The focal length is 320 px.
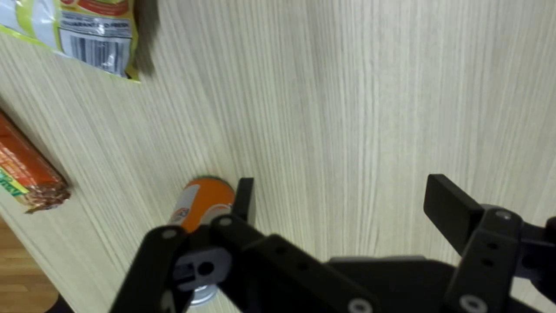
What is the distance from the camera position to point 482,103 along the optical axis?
272 millimetres

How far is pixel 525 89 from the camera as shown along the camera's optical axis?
0.266 metres

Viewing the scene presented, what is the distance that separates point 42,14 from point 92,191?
187mm

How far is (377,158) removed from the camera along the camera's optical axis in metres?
0.302

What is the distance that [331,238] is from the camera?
0.355 meters

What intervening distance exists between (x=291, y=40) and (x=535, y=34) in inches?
7.38

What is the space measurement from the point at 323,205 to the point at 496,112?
0.178m

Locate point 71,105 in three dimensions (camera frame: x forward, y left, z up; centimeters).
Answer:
(28.2, 18.6, 4.2)

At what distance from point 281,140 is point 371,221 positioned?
0.448 ft

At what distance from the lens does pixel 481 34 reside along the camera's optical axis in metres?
0.245

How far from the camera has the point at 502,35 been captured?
24.5 cm

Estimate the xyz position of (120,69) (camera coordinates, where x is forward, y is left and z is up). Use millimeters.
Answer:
(236, 119, 62)

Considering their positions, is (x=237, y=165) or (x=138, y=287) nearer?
(x=138, y=287)

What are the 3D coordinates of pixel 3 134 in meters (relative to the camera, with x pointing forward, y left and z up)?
(0.277, 0.243, 0.016)

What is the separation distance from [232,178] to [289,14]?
0.527 feet

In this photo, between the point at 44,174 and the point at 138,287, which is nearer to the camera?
the point at 138,287

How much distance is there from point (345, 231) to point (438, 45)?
0.668 ft

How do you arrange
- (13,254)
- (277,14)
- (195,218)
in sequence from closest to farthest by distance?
(277,14) → (195,218) → (13,254)

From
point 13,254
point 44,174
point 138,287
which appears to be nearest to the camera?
point 138,287

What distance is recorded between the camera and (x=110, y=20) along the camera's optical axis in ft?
0.695

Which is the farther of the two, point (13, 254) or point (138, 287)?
point (13, 254)

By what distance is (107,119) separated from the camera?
288 millimetres

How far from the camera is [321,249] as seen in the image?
1.194 feet
